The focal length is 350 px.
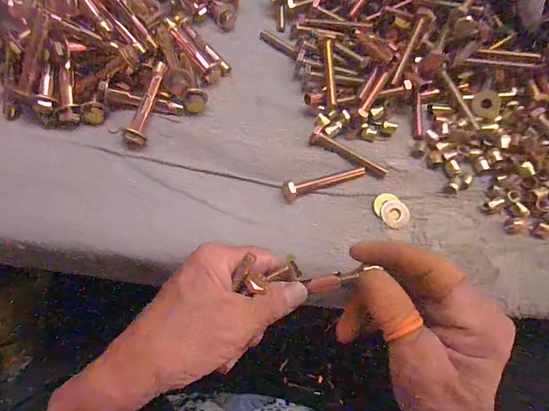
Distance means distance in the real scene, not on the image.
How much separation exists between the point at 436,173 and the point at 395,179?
0.035 m

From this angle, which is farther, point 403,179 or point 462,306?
point 403,179

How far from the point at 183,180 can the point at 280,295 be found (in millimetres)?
107

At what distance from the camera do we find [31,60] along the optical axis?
0.760ft

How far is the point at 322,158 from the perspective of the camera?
273 mm

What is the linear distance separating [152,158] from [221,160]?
0.051 meters

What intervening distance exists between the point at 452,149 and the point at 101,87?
0.888 feet

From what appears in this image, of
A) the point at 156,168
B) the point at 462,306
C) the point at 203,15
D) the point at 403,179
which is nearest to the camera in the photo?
the point at 462,306

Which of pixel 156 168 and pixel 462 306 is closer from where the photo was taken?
pixel 462 306

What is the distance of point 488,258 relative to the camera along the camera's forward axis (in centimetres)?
26.2

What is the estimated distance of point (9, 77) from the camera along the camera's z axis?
24.0 cm

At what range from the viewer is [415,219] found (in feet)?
0.870

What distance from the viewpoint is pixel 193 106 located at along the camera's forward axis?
0.268 metres

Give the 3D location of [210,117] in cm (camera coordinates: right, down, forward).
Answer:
(-5.1, -7.0, 27.0)

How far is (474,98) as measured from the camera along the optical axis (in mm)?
295

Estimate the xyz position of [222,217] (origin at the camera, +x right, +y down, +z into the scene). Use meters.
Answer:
(-0.037, 0.008, 0.240)

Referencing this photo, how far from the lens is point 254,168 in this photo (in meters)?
0.259

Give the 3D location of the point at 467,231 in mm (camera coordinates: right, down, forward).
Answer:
(140, 19, 268)

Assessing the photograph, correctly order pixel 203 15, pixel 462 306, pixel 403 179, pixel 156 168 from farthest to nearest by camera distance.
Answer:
pixel 203 15 > pixel 403 179 > pixel 156 168 > pixel 462 306

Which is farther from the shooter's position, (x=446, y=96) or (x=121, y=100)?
(x=446, y=96)

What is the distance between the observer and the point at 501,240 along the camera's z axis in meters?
0.265

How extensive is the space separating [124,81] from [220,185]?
0.111m

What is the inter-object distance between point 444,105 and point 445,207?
86 mm
